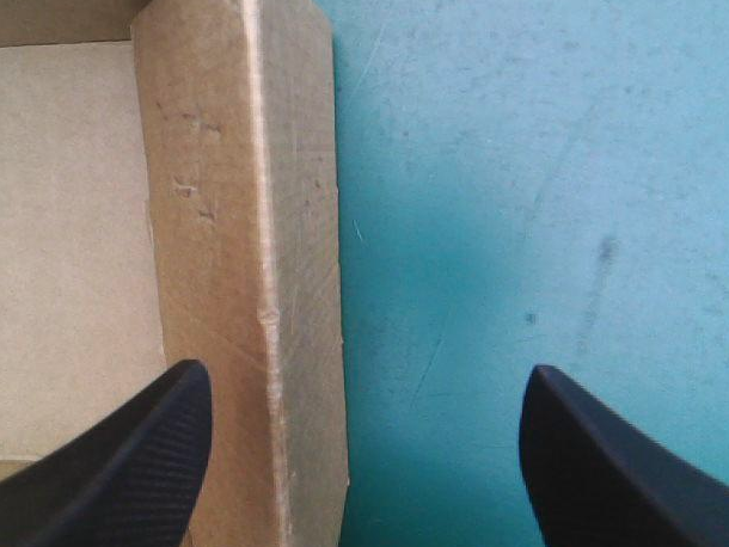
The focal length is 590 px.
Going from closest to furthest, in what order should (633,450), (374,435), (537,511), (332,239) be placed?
1. (633,450)
2. (537,511)
3. (332,239)
4. (374,435)

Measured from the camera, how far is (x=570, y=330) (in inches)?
9.17

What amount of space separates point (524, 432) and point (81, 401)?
206 millimetres

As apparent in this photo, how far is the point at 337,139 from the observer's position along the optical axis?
229 millimetres

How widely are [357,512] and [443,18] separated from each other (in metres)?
0.202

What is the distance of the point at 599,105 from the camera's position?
0.218 m

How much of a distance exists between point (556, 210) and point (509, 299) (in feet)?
0.126

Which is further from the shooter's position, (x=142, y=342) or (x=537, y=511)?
(x=142, y=342)

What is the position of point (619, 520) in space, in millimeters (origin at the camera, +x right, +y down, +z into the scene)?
(35, 33, 83)

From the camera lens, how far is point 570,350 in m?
0.234

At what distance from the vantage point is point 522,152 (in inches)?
8.78

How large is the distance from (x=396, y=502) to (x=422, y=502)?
11 millimetres

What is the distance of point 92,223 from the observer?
24.3 centimetres

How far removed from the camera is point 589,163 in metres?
0.221

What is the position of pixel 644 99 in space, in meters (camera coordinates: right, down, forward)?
(0.102, -0.064, 0.216)

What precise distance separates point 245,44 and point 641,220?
16.4 centimetres

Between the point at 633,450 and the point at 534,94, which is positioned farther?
the point at 534,94

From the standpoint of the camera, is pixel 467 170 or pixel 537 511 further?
pixel 467 170

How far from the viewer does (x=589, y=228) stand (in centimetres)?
22.6

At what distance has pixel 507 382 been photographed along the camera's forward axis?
0.784ft

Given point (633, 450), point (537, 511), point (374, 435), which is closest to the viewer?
point (633, 450)

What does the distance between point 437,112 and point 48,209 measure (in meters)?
0.164

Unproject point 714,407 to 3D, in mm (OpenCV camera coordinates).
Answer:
(134, 52, 233)
